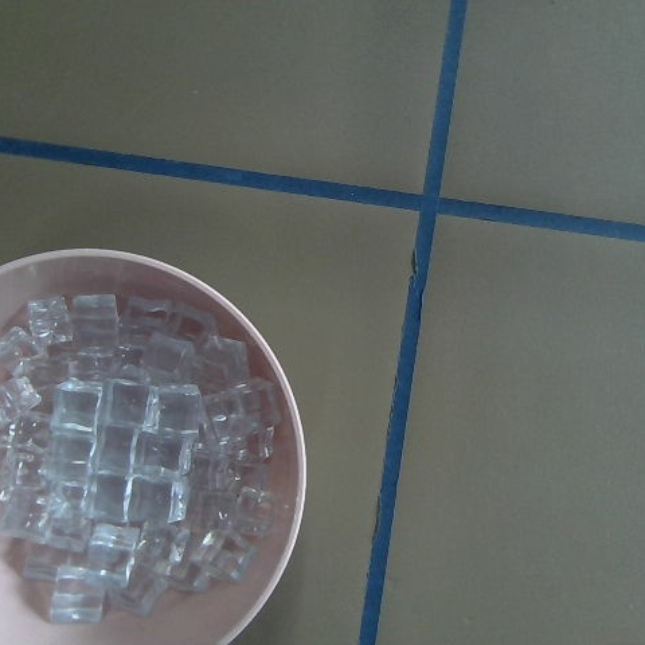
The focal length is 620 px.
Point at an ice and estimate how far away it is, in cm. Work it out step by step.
Position in the image: (77, 598)
Edges: (53, 594), (105, 594)
Size in pixels = 105 - 53 = 52 px
Actual size ≈ 2.6 cm
Depth = focal length × actual size / size in pixels = 620 × 2.6 / 52 = 31.0 cm
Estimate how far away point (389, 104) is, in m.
0.385
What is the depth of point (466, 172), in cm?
38.3
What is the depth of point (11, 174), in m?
0.385
